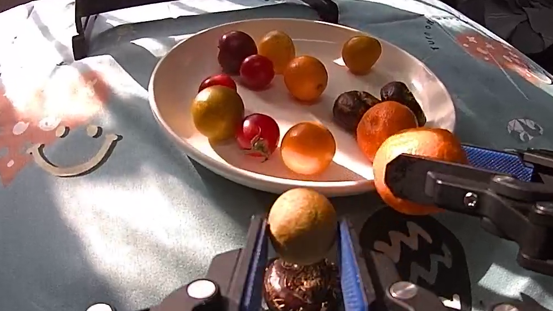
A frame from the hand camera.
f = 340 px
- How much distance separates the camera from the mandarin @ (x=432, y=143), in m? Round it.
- approximately 0.15 m
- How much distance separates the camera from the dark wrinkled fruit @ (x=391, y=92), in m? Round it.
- approximately 0.26 m
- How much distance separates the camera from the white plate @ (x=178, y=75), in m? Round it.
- approximately 0.28 m
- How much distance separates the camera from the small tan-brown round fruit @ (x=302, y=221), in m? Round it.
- approximately 0.11 m
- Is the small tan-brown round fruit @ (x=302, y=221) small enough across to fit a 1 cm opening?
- no
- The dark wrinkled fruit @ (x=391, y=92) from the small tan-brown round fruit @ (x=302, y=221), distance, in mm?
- approximately 171 mm
